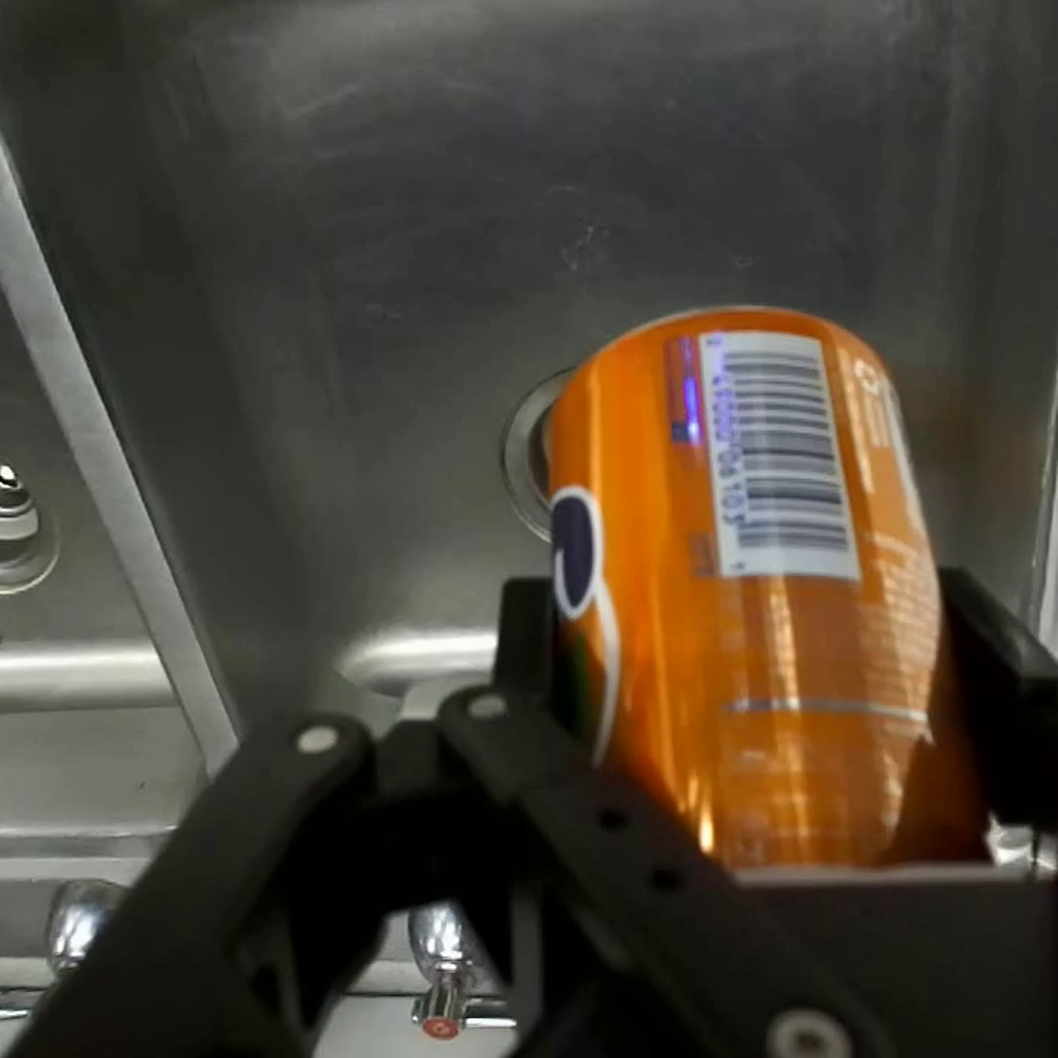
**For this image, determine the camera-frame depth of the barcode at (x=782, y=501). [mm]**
140 mm

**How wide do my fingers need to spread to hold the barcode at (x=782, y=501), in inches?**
0.7 in

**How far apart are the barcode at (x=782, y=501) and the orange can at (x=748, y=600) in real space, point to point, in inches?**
0.6 in

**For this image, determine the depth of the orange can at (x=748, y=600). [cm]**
13.4 cm

